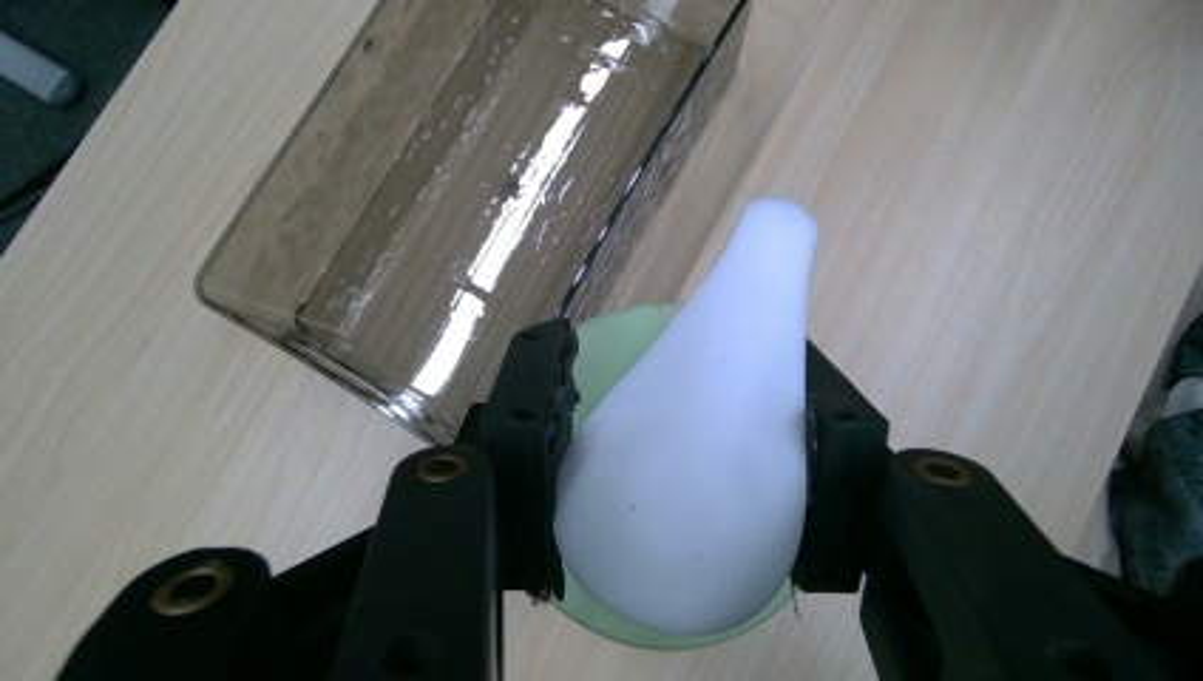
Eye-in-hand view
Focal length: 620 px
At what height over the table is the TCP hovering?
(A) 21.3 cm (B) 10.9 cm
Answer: (A)
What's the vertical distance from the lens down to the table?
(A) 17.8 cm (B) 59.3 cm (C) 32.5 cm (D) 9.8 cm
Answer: (C)
